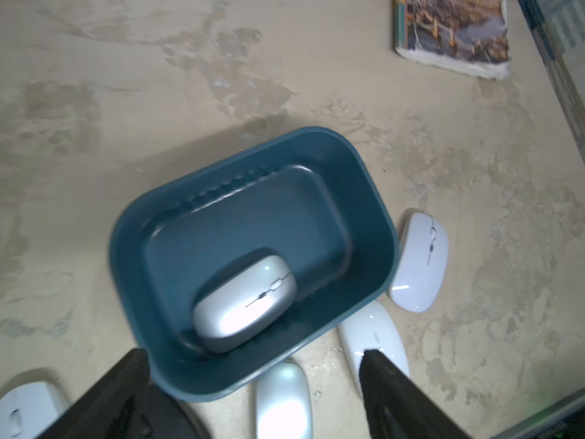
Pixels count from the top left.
Who's farther from the camera here, the surface at (406, 66) or the surface at (67, 306)? -> The surface at (406, 66) is further.
Who's farther from the camera here, the surface at (531, 27) or the surface at (550, 298)? -> The surface at (531, 27) is further.
Who's farther from the camera here, the surface at (301, 428) or the surface at (304, 57)? -> The surface at (304, 57) is further.
Tell me the distance from the viewpoint to the surface at (516, 391). Use mm. -> I'd estimate 361 millimetres.
How far off is the surface at (301, 428) from the surface at (550, 298) in mm? -> Just about 380 millimetres.
